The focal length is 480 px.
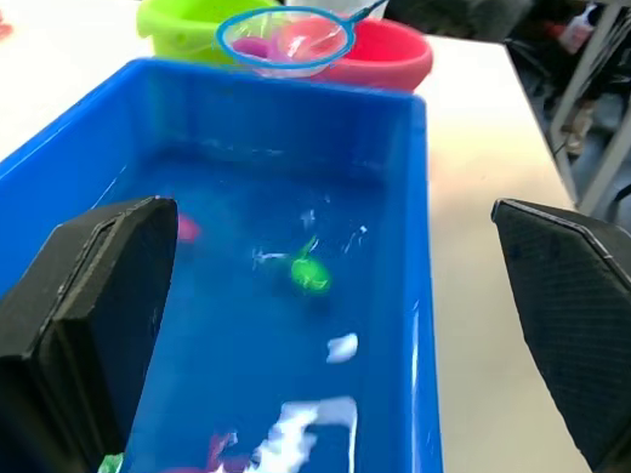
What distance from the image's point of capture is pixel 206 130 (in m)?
0.33

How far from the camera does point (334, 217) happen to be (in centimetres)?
30.9

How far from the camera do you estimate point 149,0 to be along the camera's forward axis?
361 millimetres

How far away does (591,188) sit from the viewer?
1.31m

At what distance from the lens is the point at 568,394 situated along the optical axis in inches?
2.92

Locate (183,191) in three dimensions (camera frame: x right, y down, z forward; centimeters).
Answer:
(-9.0, -3.1, 32.2)

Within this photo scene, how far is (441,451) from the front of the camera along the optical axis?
0.14m

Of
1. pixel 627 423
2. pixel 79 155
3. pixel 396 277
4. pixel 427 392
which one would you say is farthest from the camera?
pixel 79 155

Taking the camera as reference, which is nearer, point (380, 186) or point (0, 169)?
point (0, 169)

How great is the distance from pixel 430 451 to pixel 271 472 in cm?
7.3

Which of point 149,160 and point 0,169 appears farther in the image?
point 149,160

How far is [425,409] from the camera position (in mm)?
142

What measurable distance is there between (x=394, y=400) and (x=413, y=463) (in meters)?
0.03

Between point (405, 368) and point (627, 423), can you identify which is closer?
point (627, 423)

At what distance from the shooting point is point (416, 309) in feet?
0.57

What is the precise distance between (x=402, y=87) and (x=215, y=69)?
0.12 meters

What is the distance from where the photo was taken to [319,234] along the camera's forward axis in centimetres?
29.4

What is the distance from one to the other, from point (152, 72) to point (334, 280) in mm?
183

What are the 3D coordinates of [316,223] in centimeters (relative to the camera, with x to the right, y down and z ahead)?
(0.0, -0.8, 30.2)

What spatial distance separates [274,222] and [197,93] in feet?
0.33

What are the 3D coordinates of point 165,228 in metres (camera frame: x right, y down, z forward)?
(-0.028, -0.001, 0.089)

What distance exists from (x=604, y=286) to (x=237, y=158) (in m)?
0.29

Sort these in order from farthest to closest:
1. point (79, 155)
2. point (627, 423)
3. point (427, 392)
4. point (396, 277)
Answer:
1. point (79, 155)
2. point (396, 277)
3. point (427, 392)
4. point (627, 423)
